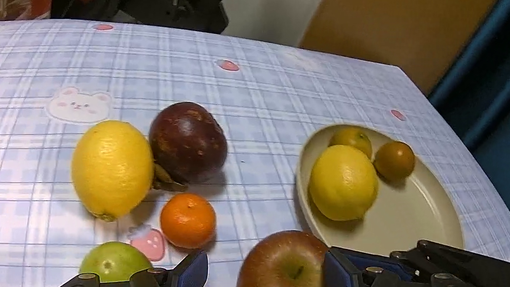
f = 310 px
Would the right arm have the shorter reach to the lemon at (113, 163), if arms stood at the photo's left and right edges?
no
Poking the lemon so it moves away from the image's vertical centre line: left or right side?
right
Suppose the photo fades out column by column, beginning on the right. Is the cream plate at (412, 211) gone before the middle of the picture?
yes
